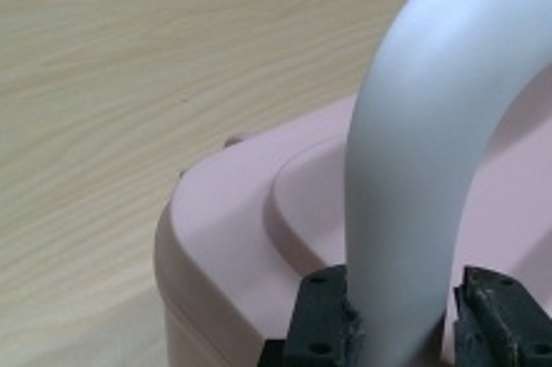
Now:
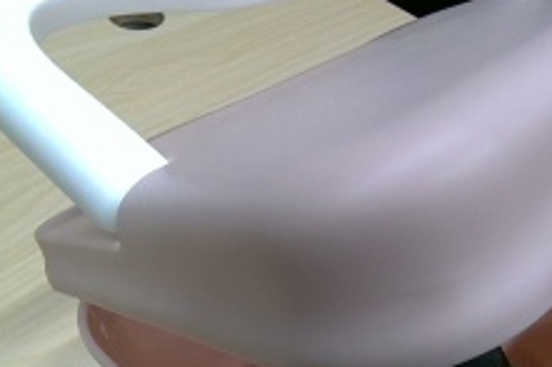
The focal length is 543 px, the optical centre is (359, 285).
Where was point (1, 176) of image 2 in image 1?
[30, 114]
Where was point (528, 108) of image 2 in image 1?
out of view
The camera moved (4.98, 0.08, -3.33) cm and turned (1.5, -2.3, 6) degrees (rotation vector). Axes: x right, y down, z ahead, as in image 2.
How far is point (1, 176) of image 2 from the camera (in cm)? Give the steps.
Same point in image 1: (30, 114)
Lens distortion: small
With the camera's turn undone = (30, 114) rotated by (-1.5, 2.3, -6) degrees = (47, 166)
Disparity in x = 47 − 1 = 46 px
Pixels from centre = 47 − 359 = -312 px
Depth = (focal length × move right − pixels from centre × move ahead) ÷ disparity = (543 × 4.98 − (-312) × (-3.33)) ÷ 46 = (2704.14 − 1038.96) ÷ 46 = 1665.18 ÷ 46 = 36.2 cm
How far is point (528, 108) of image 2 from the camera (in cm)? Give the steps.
Same point in image 1: out of view, so can't triangulate
Depth by eye ≈ 8.7 cm
